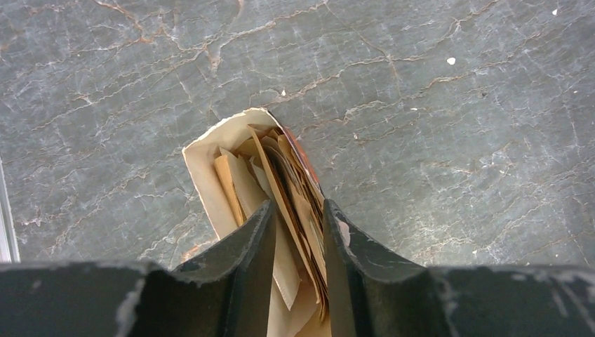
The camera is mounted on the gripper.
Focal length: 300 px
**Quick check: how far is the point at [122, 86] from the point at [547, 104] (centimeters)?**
40.5 cm

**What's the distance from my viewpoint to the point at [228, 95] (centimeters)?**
29.4 cm

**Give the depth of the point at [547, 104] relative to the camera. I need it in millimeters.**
273 mm

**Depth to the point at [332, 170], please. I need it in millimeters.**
289 mm

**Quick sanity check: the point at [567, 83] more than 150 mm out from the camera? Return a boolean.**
true

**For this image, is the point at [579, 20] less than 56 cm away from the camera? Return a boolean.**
true

